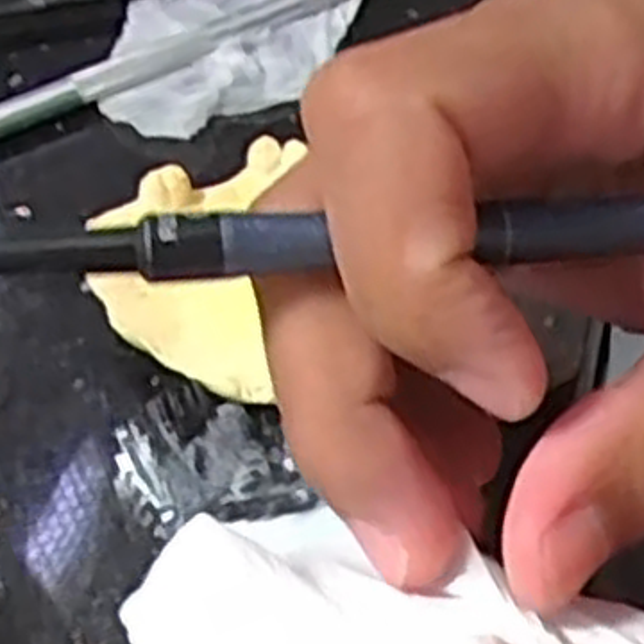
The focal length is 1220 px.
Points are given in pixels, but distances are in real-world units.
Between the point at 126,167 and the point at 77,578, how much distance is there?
0.125 metres

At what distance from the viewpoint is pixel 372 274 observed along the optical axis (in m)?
0.143

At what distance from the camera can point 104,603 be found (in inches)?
8.82

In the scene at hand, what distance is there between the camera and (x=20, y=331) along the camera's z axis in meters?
0.275

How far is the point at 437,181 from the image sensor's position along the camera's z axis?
141 millimetres

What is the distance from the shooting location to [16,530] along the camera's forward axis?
23.9 cm

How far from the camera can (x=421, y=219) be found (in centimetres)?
14.0

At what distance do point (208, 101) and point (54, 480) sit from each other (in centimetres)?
12.1

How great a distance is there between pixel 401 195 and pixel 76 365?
14.2 cm

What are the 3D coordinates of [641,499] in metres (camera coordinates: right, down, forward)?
(0.040, 0.023, 0.151)

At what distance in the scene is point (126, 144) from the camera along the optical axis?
0.321m

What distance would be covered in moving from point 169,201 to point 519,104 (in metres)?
0.137

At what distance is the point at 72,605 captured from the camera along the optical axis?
0.737ft

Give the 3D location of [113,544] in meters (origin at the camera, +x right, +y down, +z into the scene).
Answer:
(-0.038, 0.041, 0.233)

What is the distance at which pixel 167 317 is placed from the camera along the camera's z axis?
0.264 metres

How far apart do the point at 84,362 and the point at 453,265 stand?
0.143m

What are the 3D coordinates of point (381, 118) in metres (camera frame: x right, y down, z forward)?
(0.007, -0.023, 0.140)
